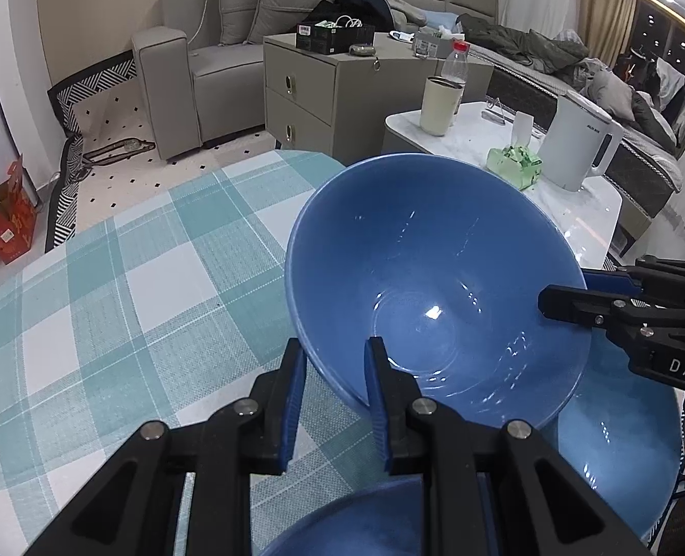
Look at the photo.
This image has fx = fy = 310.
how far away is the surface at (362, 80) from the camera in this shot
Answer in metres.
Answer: 0.646 metres
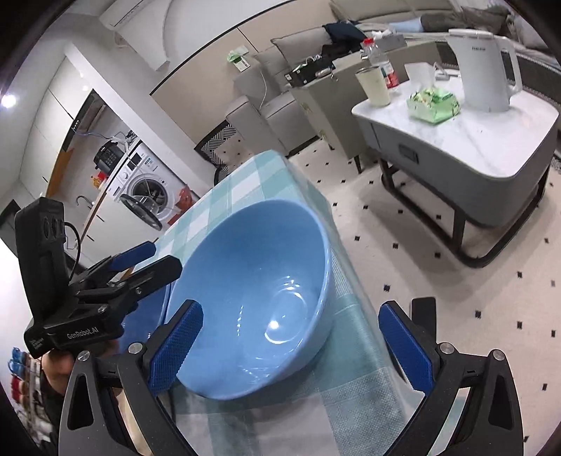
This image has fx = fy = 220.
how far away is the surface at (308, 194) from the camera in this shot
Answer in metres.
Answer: 0.379 metres
